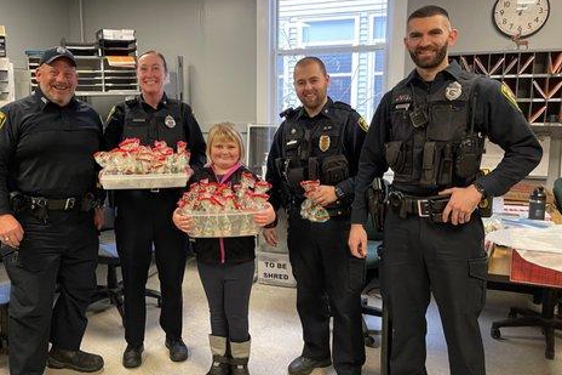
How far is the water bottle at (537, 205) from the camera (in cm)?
288.9
